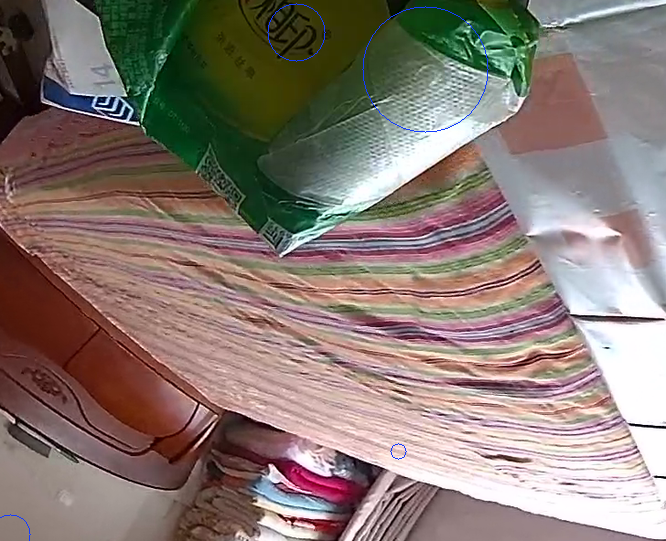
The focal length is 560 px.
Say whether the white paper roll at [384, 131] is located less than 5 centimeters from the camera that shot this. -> no
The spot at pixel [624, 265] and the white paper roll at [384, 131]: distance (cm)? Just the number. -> 27.8
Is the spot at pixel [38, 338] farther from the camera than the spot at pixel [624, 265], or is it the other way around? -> spot at pixel [38, 338]
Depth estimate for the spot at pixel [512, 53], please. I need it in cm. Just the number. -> 9.8
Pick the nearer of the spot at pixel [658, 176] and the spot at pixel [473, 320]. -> spot at pixel [658, 176]
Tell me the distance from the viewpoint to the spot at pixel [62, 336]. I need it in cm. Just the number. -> 210.4
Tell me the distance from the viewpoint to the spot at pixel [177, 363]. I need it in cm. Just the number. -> 203.5
